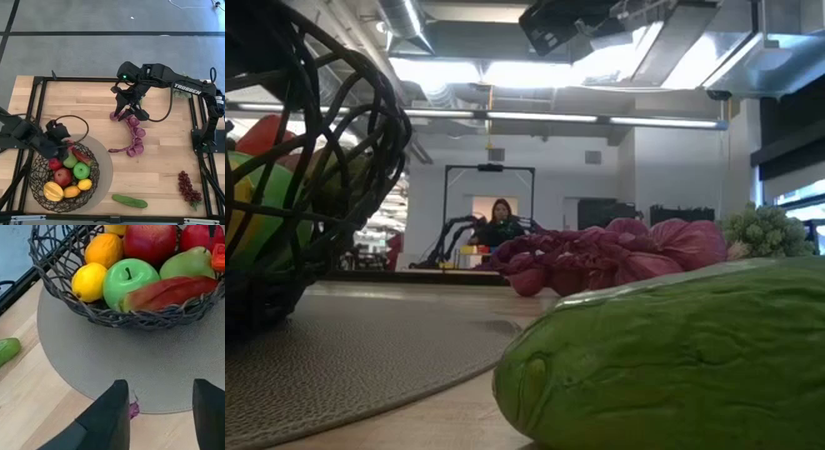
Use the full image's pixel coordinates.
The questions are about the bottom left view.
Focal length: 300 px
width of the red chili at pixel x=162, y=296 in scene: 1.3 inches
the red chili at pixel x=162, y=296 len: 4.4 inches
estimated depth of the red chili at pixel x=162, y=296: 13.9 inches
